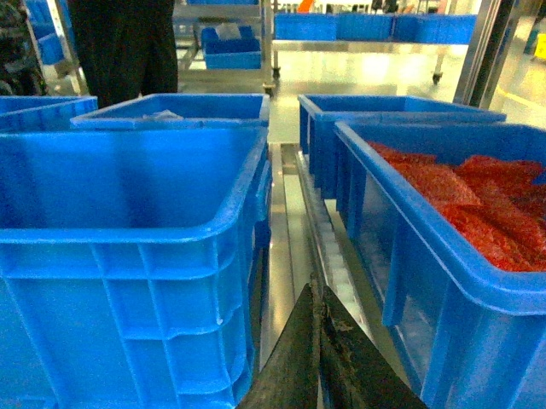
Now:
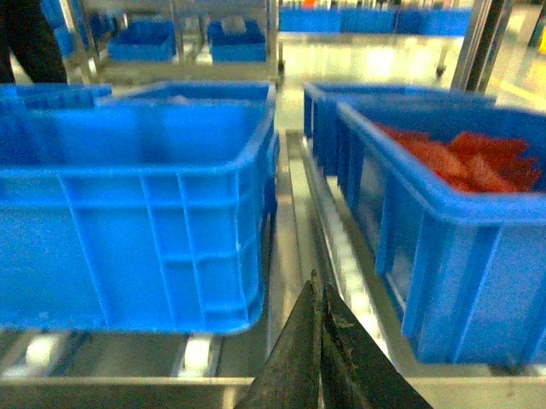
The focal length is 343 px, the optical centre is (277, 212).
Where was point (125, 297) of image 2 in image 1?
[83, 377]
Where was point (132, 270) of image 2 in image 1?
[89, 348]
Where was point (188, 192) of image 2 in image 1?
[154, 263]
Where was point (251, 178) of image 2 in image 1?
[235, 235]
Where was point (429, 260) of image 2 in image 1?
[454, 337]
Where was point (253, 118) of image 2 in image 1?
[244, 143]
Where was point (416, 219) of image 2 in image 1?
[435, 280]
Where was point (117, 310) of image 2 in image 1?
[73, 391]
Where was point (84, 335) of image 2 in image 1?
out of view
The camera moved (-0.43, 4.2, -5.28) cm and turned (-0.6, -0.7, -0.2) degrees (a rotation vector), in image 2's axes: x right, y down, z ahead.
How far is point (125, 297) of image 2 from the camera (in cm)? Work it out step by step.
Match in image 1: (83, 377)
Lens distortion: small
Corrected for the turn = (83, 377) rotated by (0.6, 0.7, 0.2) degrees = (89, 371)
Disparity in y = 371 − 297 = 74 px
Pixels from centre = 371 − 212 = 159 px
Depth = (focal length × move down − pixels from centre × move ahead) / disparity = (343 × 4.2 − 159 × (-5.28)) / 74 = (1440.6 − (-839.52)) / 74 = 2280.12 / 74 = 30.8 cm
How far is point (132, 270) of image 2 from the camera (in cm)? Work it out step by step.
Match in image 1: (89, 348)
Lens distortion: small
Corrected for the turn = (89, 348) rotated by (0.6, 0.7, 0.2) degrees = (95, 342)
Disparity in y = 342 − 270 = 72 px
Pixels from centre = 342 − 212 = 130 px
Depth = (focal length × move down − pixels from centre × move ahead) / disparity = (343 × 4.2 − 130 × (-5.28)) / 72 = (1440.6 − (-686.4)) / 72 = 2127 / 72 = 29.5 cm
